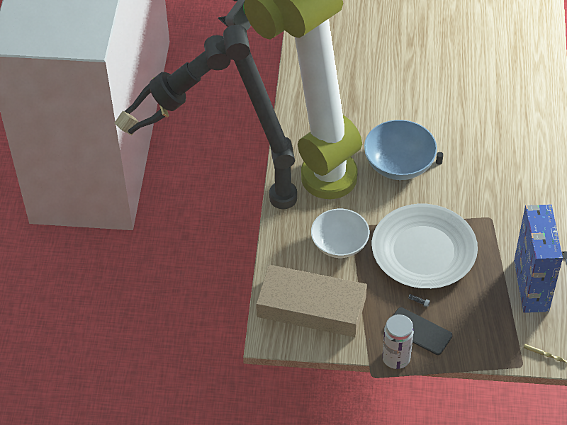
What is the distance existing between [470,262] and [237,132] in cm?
131.4

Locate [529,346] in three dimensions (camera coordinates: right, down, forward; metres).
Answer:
(0.557, 0.303, 3.122)

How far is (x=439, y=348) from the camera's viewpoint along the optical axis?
312.2 centimetres

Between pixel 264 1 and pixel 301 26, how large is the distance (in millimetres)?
104

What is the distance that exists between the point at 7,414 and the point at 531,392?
1.434 metres

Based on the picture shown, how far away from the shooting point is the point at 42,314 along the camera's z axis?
3.952 metres

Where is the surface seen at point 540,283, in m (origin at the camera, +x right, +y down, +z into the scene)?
(0.578, 0.160, 3.098)

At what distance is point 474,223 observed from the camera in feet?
10.993

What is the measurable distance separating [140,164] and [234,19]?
3.542 feet

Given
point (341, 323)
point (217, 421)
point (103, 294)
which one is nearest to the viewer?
point (341, 323)

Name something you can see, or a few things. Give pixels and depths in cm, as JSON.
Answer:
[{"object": "jar", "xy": [397, 341], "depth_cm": 300.7}, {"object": "bowl", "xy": [400, 149], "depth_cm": 349.2}]

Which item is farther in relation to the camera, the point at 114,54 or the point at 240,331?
the point at 240,331

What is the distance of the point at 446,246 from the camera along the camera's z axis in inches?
130.05

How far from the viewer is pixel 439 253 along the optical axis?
329.2cm

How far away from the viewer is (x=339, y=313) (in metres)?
3.128

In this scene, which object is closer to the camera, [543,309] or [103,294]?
[543,309]

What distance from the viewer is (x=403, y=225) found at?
3.340 metres

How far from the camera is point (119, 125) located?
3.093 meters
